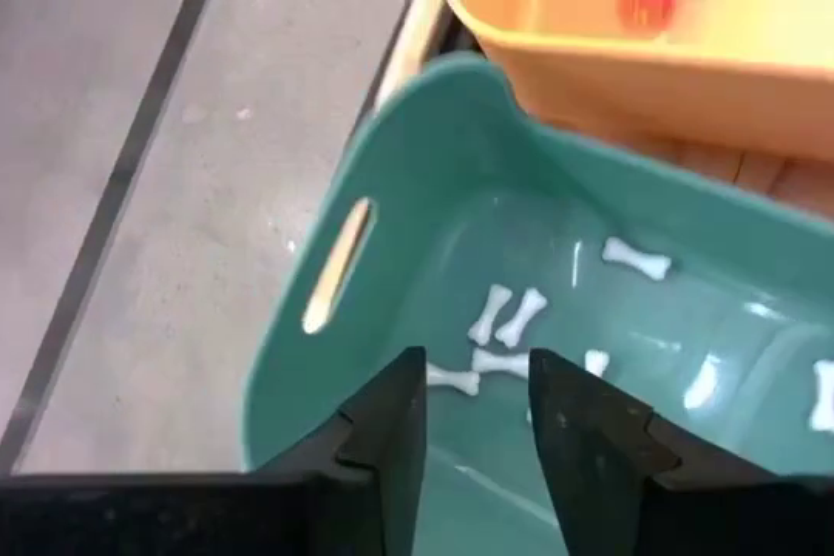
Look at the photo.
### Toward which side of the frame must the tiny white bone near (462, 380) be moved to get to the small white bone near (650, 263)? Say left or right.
Right.

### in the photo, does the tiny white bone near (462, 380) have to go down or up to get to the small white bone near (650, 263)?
Up.

